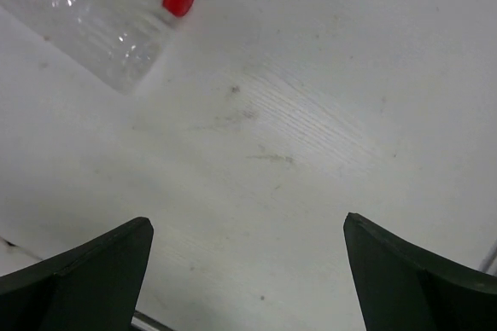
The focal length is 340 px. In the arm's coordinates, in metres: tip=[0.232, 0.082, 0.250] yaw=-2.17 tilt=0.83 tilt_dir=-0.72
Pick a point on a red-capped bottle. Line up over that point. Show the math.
Red-capped bottle: at (95, 16)
Going straight down, the gripper lands at: (228, 186)
Offset right in the image ≈ -0.135 m
Offset up in the image ≈ 0.178 m
Image right, in the arm's axes = (cos(yaw), sin(yaw)) = (cos(-2.17), sin(-2.17)) = (-0.564, -0.826)
Image up, in the arm's axes = (-sin(yaw), cos(yaw)) = (0.826, -0.564)
Move = offset right × image right + offset up × image up = -0.135 × (-0.564, -0.826) + 0.178 × (0.826, -0.564) = (0.223, 0.011) m
Goal = tip + move = (0.232, 0.082) + (0.223, 0.011) = (0.455, 0.093) m
Distance to move = √(0.223² + 0.011²) = 0.223 m
Already lined up (within 0.02 m)? 0.223 ≥ 0.02, so no
